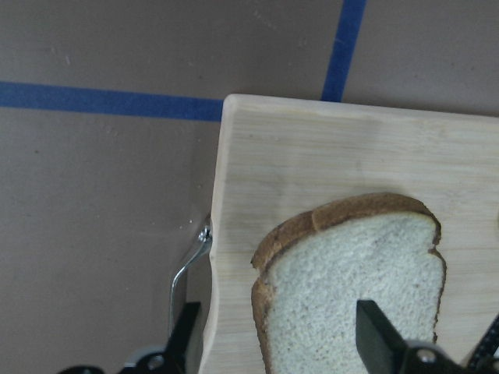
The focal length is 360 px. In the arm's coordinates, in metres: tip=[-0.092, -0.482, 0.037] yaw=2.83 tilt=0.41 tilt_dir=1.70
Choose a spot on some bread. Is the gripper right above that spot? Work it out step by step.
Bread: at (366, 245)
Going straight down, the gripper lands at: (268, 291)
Error right in the image ≈ 0.049 m
Error up in the image ≈ 0.020 m
Image right, in the arm's axes = (cos(yaw), sin(yaw)) = (cos(2.83), sin(2.83)) = (-0.952, 0.307)
Image up, in the arm's axes = (-sin(yaw), cos(yaw)) = (-0.307, -0.952)
Move = error right × image right + error up × image up = 0.049 × (-0.952, 0.307) + 0.020 × (-0.307, -0.952) = (-0.053, -0.004) m
Goal = tip + move = (-0.092, -0.482) + (-0.053, -0.004) = (-0.145, -0.486) m
Length of the move = √((-0.053)² + (-0.004)²) = 0.053 m
Lined up (within 0.02 m)? 0.053 ≥ 0.02, so no
